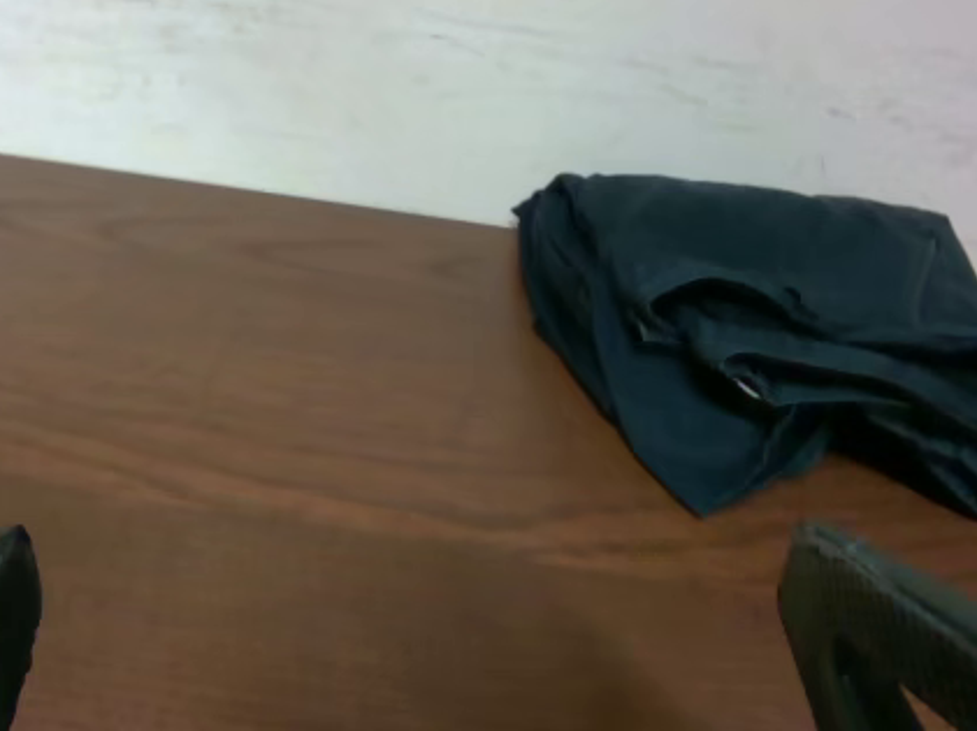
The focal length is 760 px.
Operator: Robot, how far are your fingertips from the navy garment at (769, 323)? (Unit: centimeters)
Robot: About 31.4 centimetres.
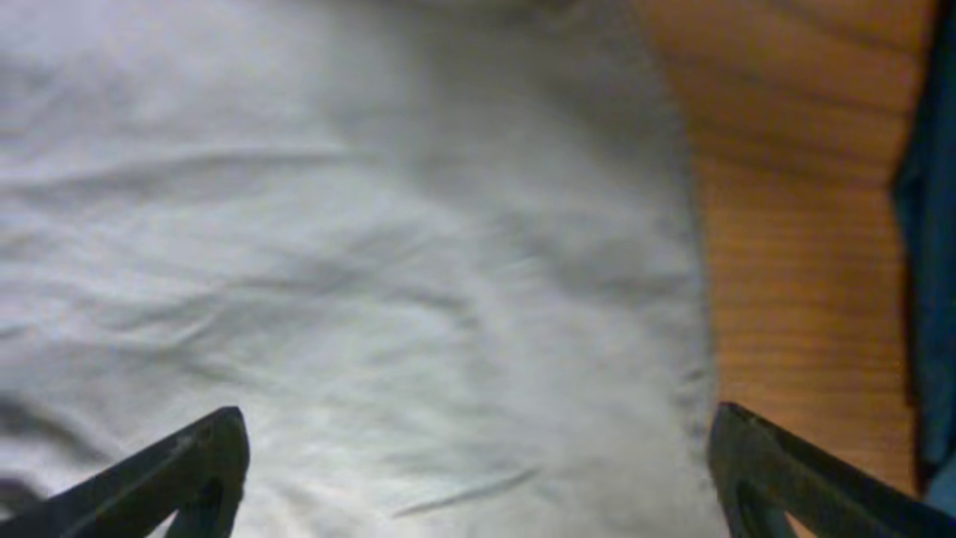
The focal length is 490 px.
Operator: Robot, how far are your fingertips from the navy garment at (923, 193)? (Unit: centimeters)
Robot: About 19.7 centimetres.
